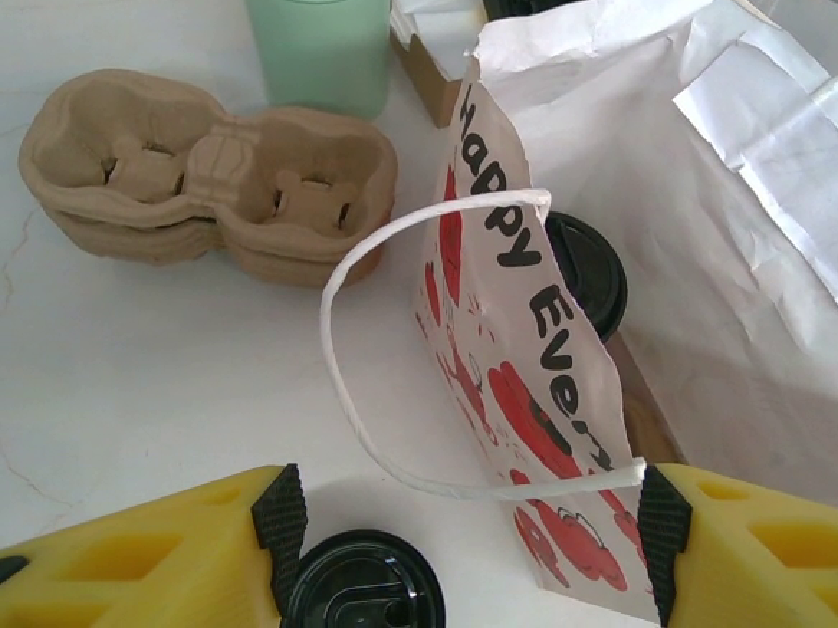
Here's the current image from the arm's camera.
The forward offset of the black lid near (588, 272) from the gripper's fingertips along the gripper's axis is 0.212 metres.
Aligning the TCP with the black lid near (588, 272) requires a shift to the right.
